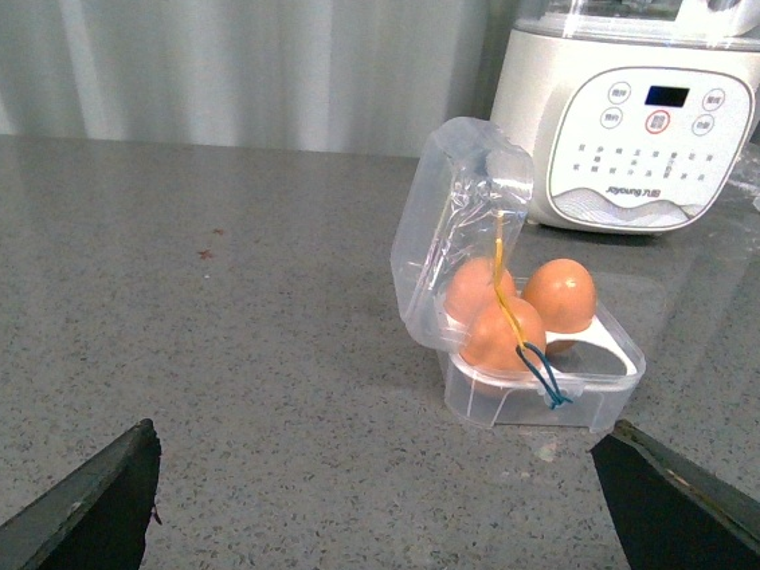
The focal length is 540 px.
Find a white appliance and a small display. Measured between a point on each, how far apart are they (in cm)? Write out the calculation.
White appliance: at (627, 94), depth ≈ 42.9 cm
Small display: at (659, 97), depth ≈ 42.7 cm
Offset in the image plane ≈ 2.5 cm
Depth offset = 42.9 − 42.7 = 0.2 cm
Straight-line distance = √(offset in the image plane² + depth offset²) = √(2.5² + 0.2²) = 2.5 cm
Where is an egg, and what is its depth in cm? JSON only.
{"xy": [489, 346], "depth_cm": 25.6}
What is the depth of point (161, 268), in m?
0.41
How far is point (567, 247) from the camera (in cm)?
49.5
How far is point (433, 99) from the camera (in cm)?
68.5
